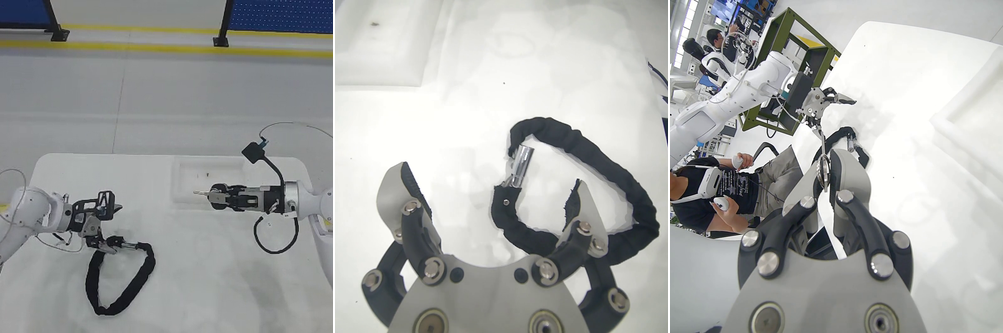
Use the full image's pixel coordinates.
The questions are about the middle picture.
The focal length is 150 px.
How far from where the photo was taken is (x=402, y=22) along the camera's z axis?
0.24m

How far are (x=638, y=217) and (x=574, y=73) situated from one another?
0.24 metres

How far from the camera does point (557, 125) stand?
0.698ft

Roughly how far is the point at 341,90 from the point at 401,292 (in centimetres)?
32.8

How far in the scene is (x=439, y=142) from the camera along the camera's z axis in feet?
0.70

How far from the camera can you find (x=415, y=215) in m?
0.08

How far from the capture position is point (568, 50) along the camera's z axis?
0.27m

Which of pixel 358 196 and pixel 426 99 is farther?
pixel 426 99

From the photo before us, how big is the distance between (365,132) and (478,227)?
0.22 m

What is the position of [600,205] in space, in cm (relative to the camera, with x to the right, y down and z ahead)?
(13.7, 5.3, 21.1)

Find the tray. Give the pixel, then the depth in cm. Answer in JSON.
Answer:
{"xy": [371, 47], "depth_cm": 22.3}

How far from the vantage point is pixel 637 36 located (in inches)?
11.49

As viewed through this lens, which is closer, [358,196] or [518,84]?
[358,196]

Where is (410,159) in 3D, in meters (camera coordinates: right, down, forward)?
(-0.128, -0.011, 0.203)

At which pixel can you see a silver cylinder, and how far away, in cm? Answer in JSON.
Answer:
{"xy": [520, 167], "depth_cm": 17.6}

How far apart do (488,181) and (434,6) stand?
0.33m

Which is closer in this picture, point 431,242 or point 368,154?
point 431,242

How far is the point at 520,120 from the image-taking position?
0.23 meters

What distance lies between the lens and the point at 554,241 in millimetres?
178
